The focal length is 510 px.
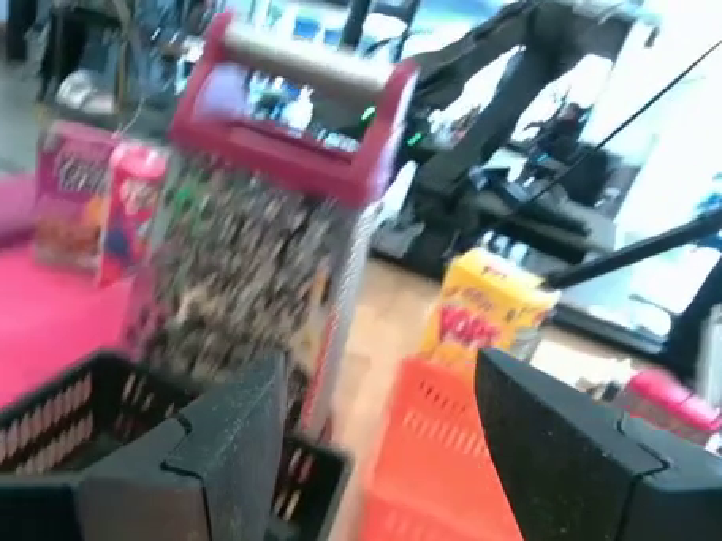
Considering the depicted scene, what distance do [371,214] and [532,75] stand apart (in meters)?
0.537

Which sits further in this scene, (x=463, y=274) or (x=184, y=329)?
(x=463, y=274)

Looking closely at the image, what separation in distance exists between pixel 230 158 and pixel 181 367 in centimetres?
12.2

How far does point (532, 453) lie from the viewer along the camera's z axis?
82 mm

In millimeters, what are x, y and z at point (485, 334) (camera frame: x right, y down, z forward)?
(99, 52, 417)

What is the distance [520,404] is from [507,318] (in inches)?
13.00

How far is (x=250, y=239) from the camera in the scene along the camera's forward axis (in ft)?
0.858

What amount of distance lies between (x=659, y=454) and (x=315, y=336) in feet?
0.725

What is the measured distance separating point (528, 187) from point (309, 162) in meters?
0.991

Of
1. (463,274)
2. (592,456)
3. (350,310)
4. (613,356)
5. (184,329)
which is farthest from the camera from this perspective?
(613,356)

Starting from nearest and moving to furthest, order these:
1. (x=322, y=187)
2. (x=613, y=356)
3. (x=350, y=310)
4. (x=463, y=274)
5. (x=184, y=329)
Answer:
1. (x=322, y=187)
2. (x=184, y=329)
3. (x=350, y=310)
4. (x=463, y=274)
5. (x=613, y=356)

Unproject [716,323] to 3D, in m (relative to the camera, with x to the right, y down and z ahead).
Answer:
(0.441, 0.066, 0.659)

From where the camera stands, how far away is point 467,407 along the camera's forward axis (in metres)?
0.388

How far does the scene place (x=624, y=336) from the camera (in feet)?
2.451

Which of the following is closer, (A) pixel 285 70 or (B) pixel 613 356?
(A) pixel 285 70

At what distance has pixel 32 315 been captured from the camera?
14.80 inches

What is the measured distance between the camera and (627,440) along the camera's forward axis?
2.64 inches

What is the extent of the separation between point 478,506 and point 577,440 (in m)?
0.305

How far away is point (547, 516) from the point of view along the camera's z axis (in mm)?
79

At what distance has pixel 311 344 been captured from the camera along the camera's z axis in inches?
10.89

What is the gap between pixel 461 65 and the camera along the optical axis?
2.012ft

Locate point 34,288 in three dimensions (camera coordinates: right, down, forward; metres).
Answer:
(-0.271, 0.015, 0.406)

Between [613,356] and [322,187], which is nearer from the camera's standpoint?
[322,187]
